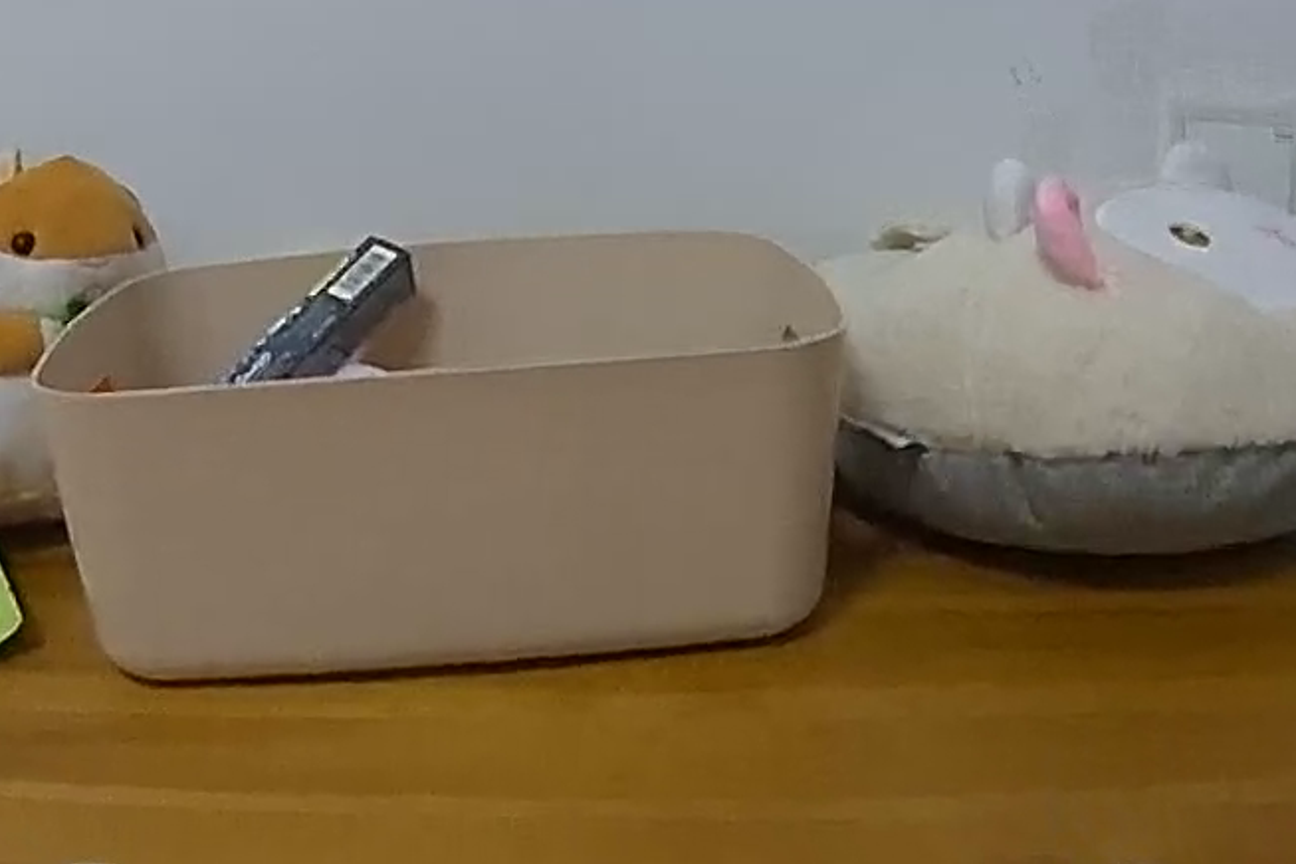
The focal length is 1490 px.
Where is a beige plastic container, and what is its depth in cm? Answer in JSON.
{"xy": [442, 468], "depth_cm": 49.5}
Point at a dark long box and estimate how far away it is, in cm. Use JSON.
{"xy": [320, 310], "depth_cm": 62.9}
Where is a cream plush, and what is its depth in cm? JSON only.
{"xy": [1136, 365], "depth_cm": 52.4}
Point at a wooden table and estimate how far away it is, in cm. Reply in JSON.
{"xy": [648, 795], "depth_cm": 46.0}
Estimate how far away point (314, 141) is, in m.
0.82
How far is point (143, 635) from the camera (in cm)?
52.1
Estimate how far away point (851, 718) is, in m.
0.50
